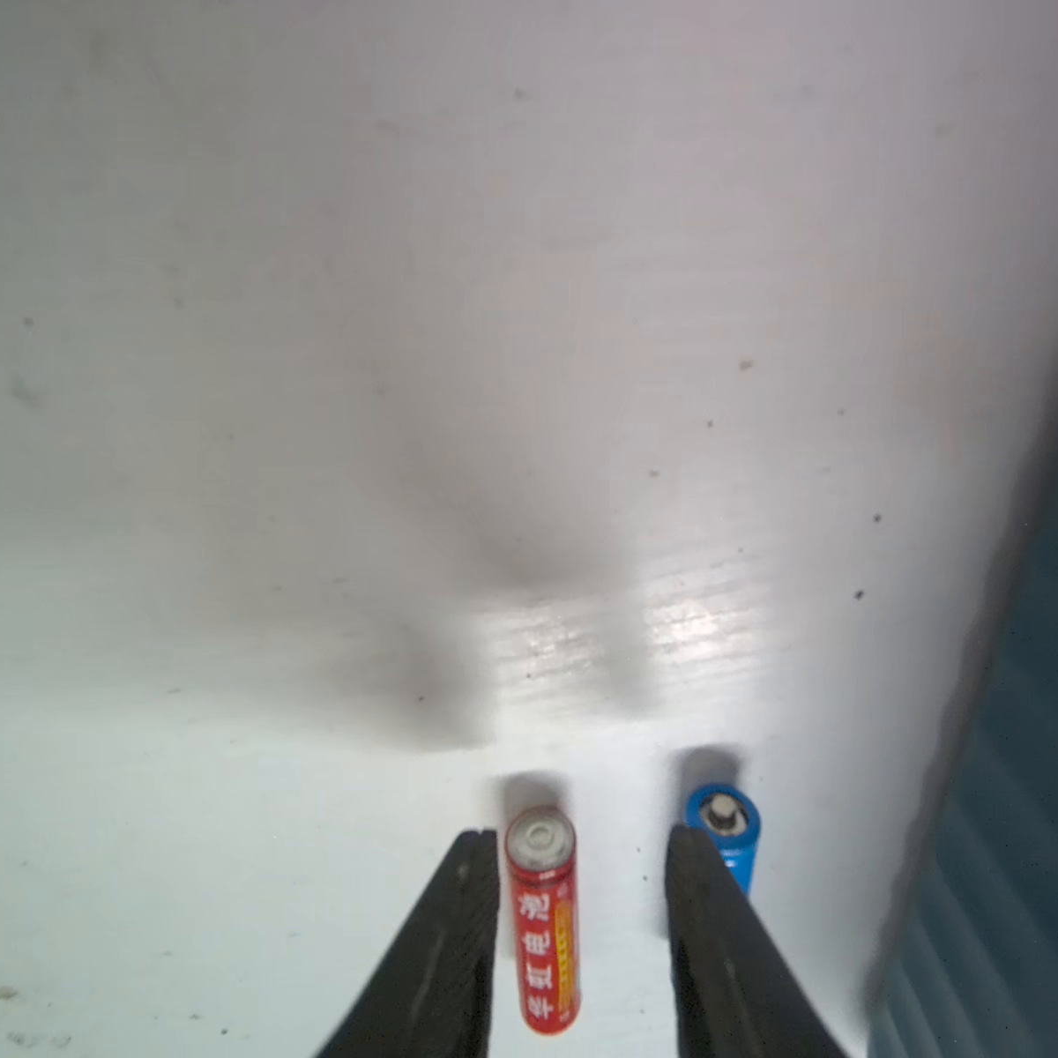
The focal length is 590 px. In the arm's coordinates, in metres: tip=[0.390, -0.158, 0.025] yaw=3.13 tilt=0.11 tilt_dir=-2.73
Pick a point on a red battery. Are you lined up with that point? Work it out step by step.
Red battery: pixel (542, 923)
Spot straight below the gripper: (581, 769)
Gap right in the image ≈ -0.009 m
Gap up in the image ≈ -0.022 m
Image right, in the arm's axes = (cos(yaw), sin(yaw)) = (cos(3.13), sin(3.13)) = (-1.000, 0.012)
Image up, in the arm's axes = (-sin(yaw), cos(yaw)) = (-0.012, -1.000)
Move = gap right × image right + gap up × image up = -0.009 × (-1.000, 0.012) + (-0.022) × (-0.012, -1.000) = (0.009, 0.022) m
New position = tip + move = (0.390, -0.158) + (0.009, 0.022) = (0.399, -0.136) m
Length of the move = √(0.009² + 0.022²) = 0.024 m
Lined up (within 0.02 m)? 0.024 ≥ 0.02, so no
